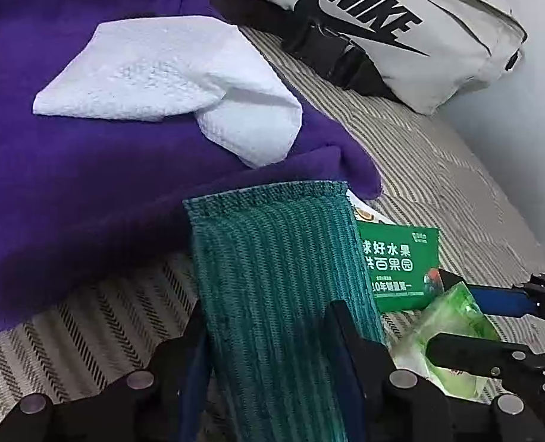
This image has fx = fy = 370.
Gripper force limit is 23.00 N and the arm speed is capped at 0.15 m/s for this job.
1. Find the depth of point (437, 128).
~40.6 centimetres.
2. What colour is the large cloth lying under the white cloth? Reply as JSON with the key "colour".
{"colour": "purple"}
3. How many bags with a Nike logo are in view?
One
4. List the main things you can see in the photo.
Folded cloths, a Nike bag, a printed card, a crinkled plastic packet, striped fabric, gripper parts
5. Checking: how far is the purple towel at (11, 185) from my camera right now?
~12.9 centimetres.
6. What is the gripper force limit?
23.00 N
